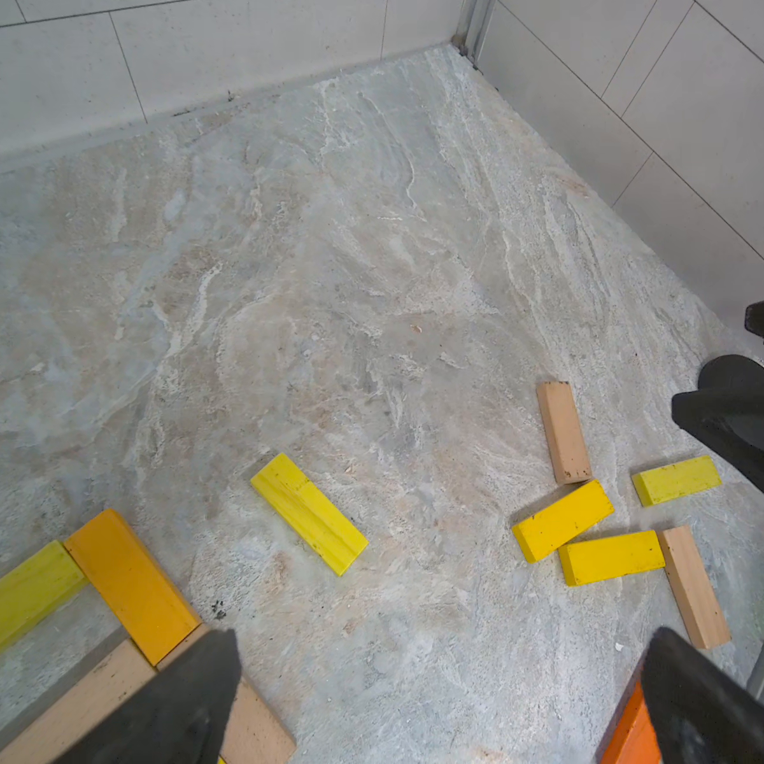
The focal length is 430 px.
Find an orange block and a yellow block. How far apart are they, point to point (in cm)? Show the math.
Orange block: pixel (141, 595), depth ≈ 25.2 cm
Yellow block: pixel (328, 531), depth ≈ 29.5 cm
Difference in the image plane ≈ 10.2 cm
Depth difference = 29.5 - 25.2 = 4.3 cm
Straight-line distance = sqrt(difference in the image plane^2 + depth difference^2) = sqrt(10.2^2 + 4.3^2) = 11.1 cm
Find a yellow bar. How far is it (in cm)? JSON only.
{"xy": [595, 561], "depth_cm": 34.4}
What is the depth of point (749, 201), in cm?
50.9
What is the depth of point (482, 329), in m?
0.416
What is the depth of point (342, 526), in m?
0.299
